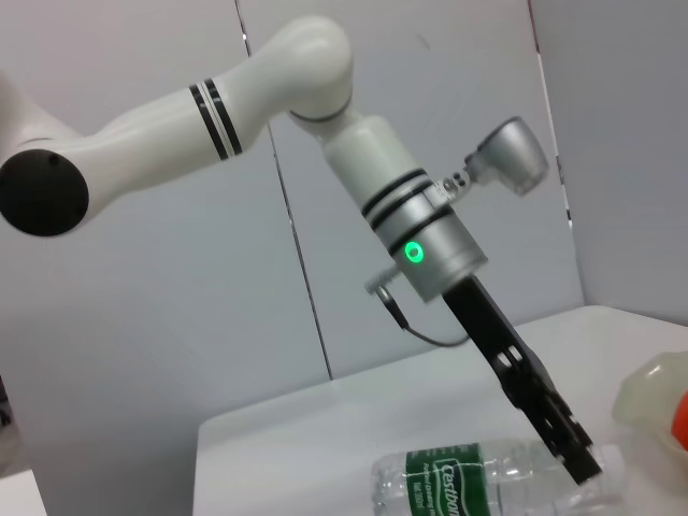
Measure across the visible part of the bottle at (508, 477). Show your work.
Actual size ≈ 17.7 cm
Edge pixels: (372, 477), (624, 477)
Size in the image = 624 - 372 = 252 px
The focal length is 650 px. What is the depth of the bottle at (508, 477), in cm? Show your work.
Distance from the camera = focal length × actual size / size in the image = 650 × 17.7 / 252 = 45.7 cm
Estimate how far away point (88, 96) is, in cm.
80.1
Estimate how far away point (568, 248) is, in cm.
97.0
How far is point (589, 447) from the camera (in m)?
0.435
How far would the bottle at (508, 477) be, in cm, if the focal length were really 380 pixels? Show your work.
Distance from the camera = focal length × actual size / size in the image = 380 × 17.7 / 252 = 26.7 cm
